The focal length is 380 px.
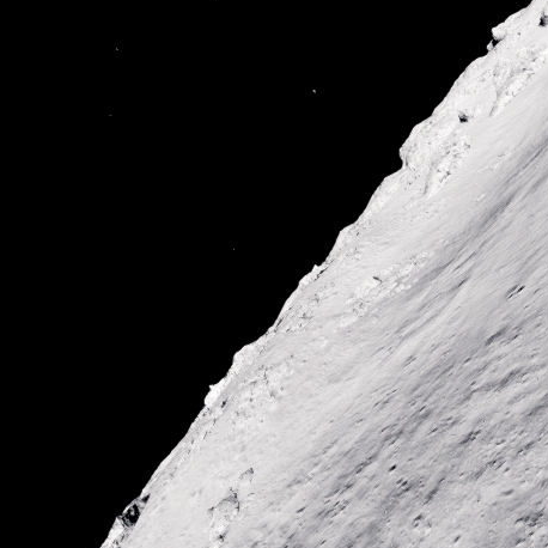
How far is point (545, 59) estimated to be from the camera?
45661 mm

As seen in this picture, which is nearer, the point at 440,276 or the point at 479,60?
the point at 440,276

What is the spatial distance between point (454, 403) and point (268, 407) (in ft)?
73.1

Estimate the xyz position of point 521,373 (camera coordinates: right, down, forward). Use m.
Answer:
(7.28, 2.90, 10.83)

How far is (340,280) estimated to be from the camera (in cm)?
4582

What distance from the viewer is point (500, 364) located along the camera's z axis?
12.0m

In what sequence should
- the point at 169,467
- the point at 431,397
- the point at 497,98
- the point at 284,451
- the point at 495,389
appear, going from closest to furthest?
the point at 495,389 < the point at 431,397 < the point at 284,451 < the point at 169,467 < the point at 497,98

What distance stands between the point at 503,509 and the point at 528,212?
58.7ft

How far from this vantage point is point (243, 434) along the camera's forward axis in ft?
108

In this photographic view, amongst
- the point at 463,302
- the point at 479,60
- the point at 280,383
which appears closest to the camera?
the point at 463,302

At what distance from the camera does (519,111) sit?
141 ft

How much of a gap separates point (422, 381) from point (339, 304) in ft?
76.1

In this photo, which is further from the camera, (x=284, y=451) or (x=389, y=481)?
(x=284, y=451)

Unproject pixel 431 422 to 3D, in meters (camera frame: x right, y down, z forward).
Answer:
(5.51, 5.10, 13.16)

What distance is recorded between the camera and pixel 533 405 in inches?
373

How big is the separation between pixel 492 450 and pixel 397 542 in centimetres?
348

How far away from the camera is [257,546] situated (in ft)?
63.7

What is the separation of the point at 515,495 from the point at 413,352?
40.4 feet

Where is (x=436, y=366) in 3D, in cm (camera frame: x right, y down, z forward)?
(706, 395, 1623)

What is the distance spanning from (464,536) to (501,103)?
55775 mm

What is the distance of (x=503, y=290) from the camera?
1589 centimetres

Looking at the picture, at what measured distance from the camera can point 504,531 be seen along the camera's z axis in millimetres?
7573

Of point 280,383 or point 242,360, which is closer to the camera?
point 280,383
